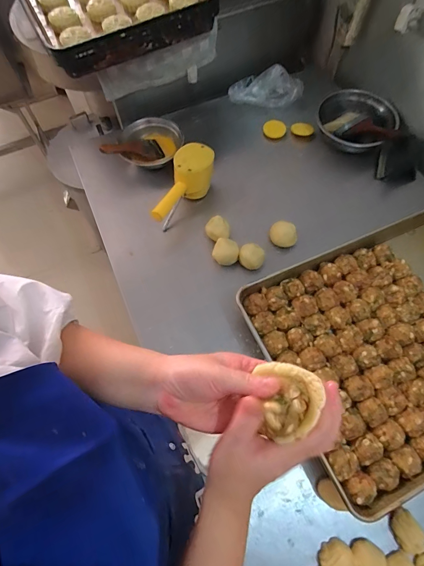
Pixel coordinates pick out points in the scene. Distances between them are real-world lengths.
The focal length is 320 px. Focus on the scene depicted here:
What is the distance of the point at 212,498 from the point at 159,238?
557 mm

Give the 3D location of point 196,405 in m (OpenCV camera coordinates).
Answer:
(-0.015, 0.118, 0.307)

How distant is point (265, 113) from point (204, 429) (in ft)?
2.804

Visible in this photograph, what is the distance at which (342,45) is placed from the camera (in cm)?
85.8

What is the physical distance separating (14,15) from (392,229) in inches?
43.12

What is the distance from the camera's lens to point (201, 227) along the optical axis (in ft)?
2.466

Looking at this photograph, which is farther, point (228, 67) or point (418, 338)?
point (228, 67)

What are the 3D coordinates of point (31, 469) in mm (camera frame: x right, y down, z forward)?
(-99, 102, 175)

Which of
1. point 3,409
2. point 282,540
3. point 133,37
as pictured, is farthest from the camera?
point 133,37

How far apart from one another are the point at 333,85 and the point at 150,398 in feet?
3.434

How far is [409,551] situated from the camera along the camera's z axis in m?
0.477

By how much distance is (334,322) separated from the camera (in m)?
0.596

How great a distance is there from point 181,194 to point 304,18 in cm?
71.6

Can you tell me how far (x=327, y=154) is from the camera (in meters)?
0.854

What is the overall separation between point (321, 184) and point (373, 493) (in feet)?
2.247

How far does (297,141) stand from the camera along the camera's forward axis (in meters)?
0.866

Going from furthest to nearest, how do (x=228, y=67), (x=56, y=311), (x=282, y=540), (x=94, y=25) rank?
(x=228, y=67)
(x=94, y=25)
(x=282, y=540)
(x=56, y=311)

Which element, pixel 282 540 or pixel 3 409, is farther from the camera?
pixel 282 540

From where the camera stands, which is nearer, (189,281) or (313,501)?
(313,501)

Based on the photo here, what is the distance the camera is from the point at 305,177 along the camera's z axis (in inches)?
33.35

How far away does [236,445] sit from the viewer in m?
0.278

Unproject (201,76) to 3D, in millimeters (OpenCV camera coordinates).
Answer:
(-31, -626, 972)

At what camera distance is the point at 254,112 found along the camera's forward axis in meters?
0.889
